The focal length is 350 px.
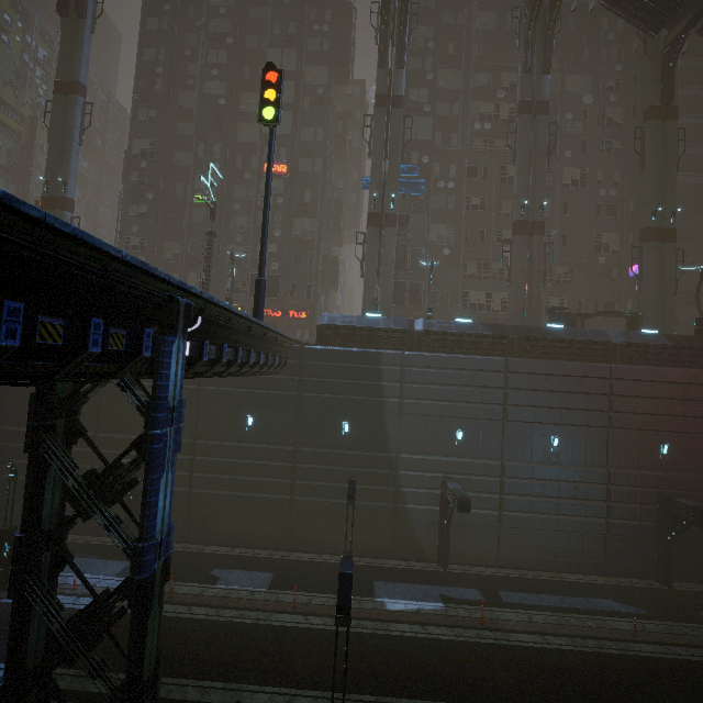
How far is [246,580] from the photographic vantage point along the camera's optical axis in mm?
17312

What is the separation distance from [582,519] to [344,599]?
58.9 ft

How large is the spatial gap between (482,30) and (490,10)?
2.15m

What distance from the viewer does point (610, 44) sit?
108ft

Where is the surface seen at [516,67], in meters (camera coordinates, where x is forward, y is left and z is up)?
(33.09, -15.56, 26.73)

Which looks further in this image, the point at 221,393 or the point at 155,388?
the point at 221,393

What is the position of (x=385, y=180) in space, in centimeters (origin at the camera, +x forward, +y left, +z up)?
(2655, -253, 1290)

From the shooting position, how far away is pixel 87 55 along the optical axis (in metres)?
27.2

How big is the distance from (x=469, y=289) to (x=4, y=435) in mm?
34970

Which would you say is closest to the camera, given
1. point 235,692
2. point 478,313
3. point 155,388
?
point 155,388

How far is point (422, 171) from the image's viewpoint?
1229 inches

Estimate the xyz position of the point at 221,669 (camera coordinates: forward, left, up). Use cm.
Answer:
(1221, 452, -1105)

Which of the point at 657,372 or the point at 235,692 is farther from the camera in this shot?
the point at 657,372

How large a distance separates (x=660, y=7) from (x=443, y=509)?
3379 centimetres

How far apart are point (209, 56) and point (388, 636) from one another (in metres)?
45.4

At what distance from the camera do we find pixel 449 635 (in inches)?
571

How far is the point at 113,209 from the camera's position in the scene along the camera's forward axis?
68.8 meters

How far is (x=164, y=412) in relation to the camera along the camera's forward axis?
7664 mm

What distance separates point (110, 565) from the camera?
58.6ft

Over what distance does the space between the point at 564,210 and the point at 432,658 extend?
3526 cm

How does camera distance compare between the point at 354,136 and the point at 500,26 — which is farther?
the point at 354,136

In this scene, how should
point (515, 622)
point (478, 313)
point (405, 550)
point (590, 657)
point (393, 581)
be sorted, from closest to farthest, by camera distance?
point (590, 657), point (515, 622), point (393, 581), point (405, 550), point (478, 313)

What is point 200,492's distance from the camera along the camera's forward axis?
67.2 ft
